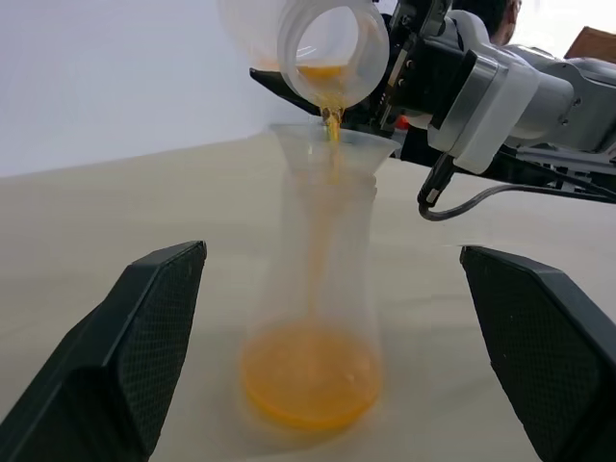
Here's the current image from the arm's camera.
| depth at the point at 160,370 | 7.1 centimetres |
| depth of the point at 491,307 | 8.7 centimetres |
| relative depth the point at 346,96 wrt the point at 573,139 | -4.7 centimetres |
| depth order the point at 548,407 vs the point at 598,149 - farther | the point at 598,149 |
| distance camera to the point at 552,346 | 6.6 centimetres |
